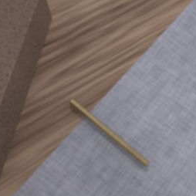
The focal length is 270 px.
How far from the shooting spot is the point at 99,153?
18.3cm

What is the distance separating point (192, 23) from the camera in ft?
0.731

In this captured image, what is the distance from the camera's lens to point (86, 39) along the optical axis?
219mm

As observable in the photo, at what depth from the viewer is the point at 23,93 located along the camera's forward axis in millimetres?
195

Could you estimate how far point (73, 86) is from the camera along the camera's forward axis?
0.668 ft

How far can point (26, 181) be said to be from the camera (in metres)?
0.178

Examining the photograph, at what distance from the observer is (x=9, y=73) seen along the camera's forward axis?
6.82 inches

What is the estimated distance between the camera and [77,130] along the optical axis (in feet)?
0.622

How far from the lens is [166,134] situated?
0.185 m
